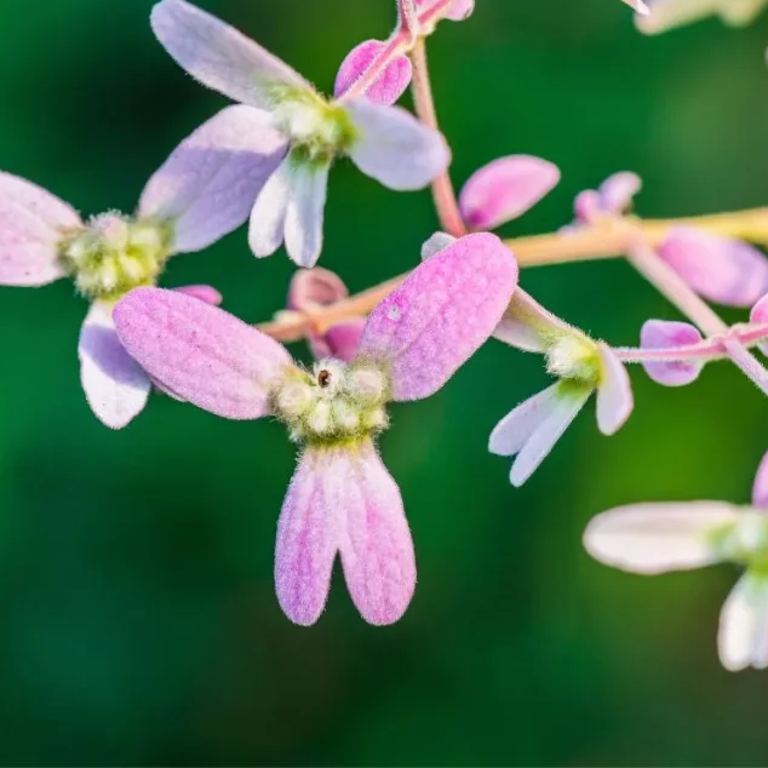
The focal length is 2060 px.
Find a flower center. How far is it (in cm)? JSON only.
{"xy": [333, 402], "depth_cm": 20.4}
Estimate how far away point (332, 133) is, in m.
0.20
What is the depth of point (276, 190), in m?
0.20
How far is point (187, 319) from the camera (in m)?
0.20
